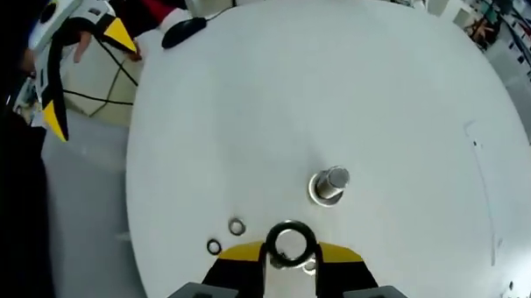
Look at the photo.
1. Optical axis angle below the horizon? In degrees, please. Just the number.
67
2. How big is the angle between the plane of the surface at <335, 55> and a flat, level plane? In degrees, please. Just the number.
0
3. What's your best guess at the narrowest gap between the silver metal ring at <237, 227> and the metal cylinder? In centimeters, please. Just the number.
8.1
